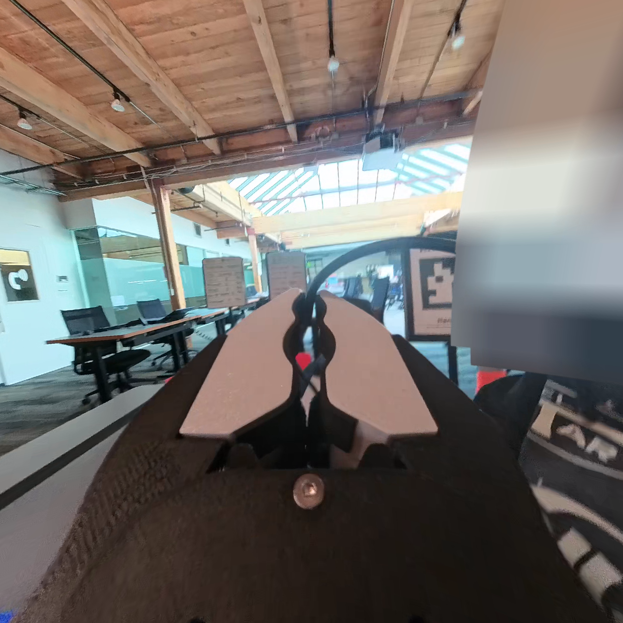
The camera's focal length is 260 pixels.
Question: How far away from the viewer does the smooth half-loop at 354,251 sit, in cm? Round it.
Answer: 12 centimeters

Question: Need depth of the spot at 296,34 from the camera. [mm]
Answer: 2580 millimeters

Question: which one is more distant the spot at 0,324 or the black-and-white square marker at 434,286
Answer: the spot at 0,324

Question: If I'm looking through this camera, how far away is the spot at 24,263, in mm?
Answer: 4086 millimeters

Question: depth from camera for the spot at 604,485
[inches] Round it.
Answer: 8 inches

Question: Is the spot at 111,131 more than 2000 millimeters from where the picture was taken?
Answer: yes

